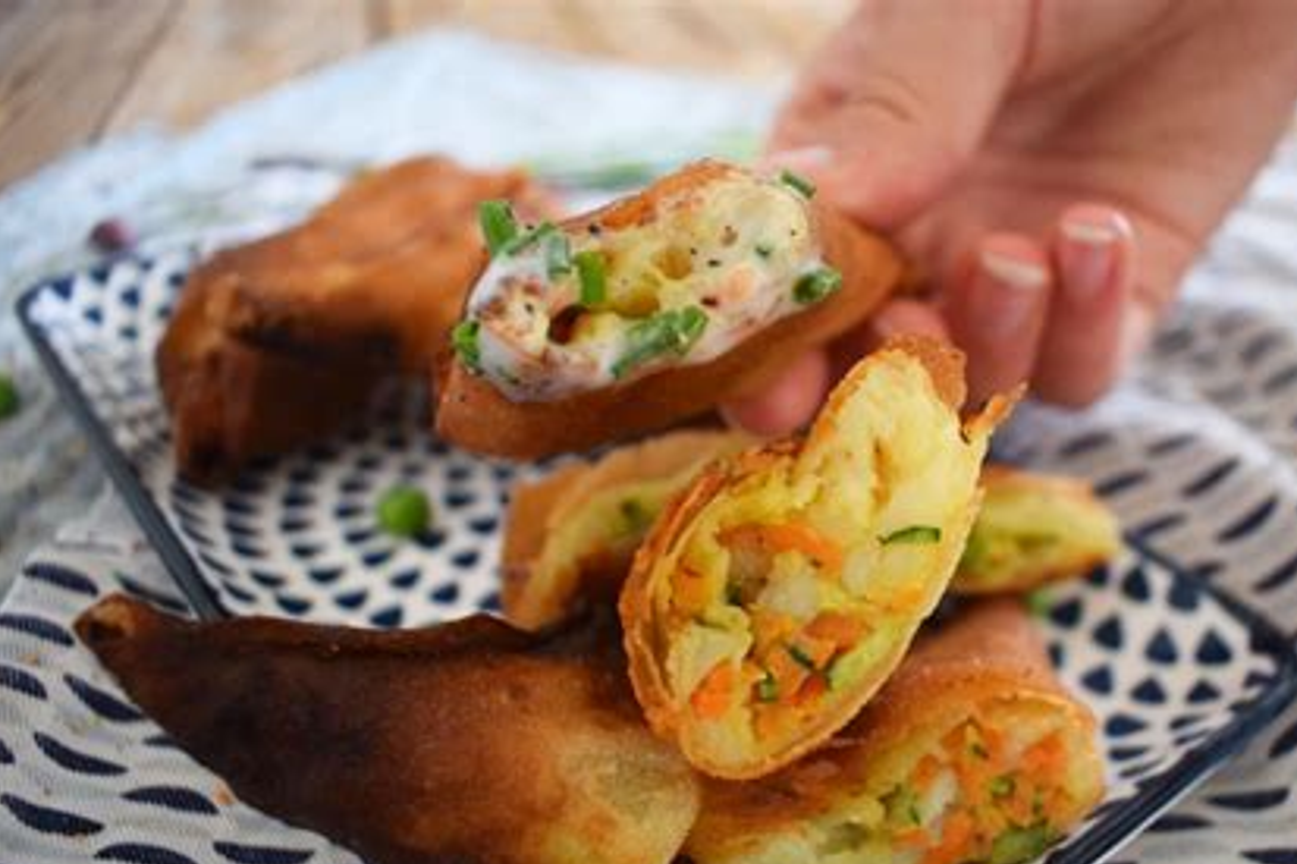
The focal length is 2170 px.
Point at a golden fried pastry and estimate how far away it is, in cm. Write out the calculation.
Pixel: (422, 749)
Edges: (76, 629), (686, 831)
Span in pixels = sqrt((686 - 76)^2 + (831 - 629)^2) = 643 px
Physical span: about 8.0 cm
Depth = focal length * physical span / span in pixels = 2170 * 8.0 / 643 = 27.0 cm
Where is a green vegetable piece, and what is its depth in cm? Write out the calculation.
Pixel: (661, 337)
Edges: (613, 366), (705, 312)
Span in pixels = sqrt((705 - 613)^2 + (366 - 312)^2) = 107 px
Physical span: about 1.4 cm
Depth = focal length * physical span / span in pixels = 2170 * 1.4 / 107 = 28.4 cm
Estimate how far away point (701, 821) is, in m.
0.277
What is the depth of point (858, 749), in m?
0.282
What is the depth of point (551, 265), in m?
0.272
